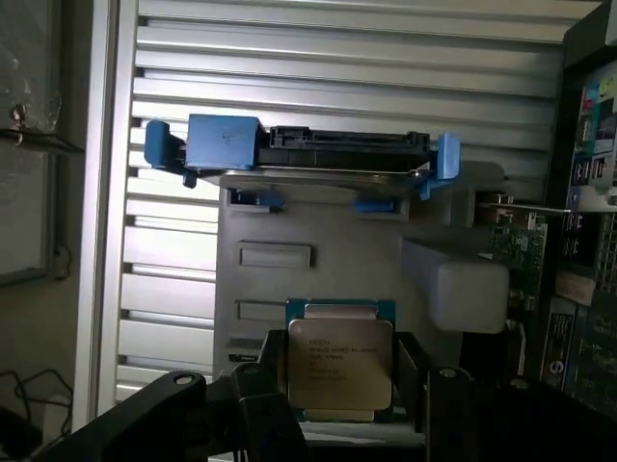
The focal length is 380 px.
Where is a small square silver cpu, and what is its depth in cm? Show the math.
Pixel: (339, 358)
Endpoints: (339, 409), (340, 318)
Apparent size = √((340 - 339)² + (409 - 318)²) = 91 px
Physical size ≈ 3.2 cm
Depth = focal length · physical size / apparent size = 380 · 3.2 / 91 = 13.4 cm
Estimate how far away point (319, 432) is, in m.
0.302
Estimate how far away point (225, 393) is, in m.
0.099
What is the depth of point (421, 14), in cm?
28.7
